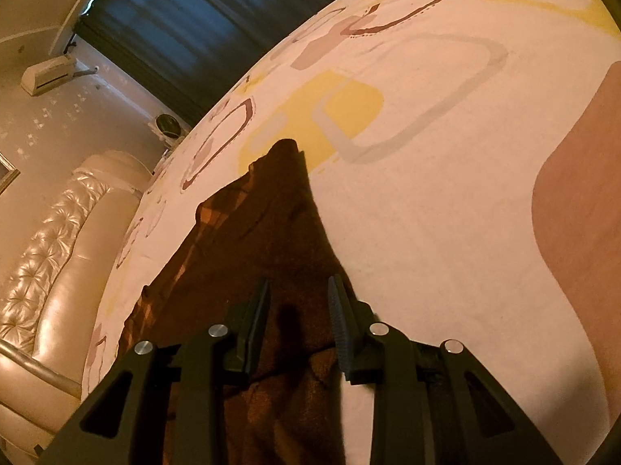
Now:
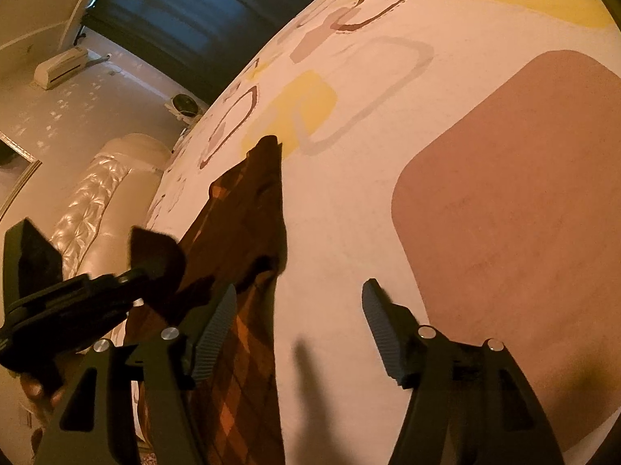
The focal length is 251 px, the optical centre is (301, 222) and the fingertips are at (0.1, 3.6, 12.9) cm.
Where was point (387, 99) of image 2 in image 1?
[468, 95]
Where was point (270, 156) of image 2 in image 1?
[296, 166]
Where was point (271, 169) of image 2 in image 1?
[301, 183]
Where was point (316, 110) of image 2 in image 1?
[354, 110]
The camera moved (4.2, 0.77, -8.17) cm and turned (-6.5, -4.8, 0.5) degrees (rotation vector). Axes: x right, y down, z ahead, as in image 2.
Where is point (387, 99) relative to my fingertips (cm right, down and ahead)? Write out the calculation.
In image 1: (468, 95)
Lens distortion: too large to triangulate
Estimated depth: about 17.7 cm
Right of the camera: about 6.9 cm
Down from the camera: about -9.9 cm
Offset = (right, down, depth) - fingertips = (6.9, -9.9, 17.7) - (0.1, 3.6, 12.9) = (6.8, -13.5, 4.8) cm
Is that point where the fingertips would close? no
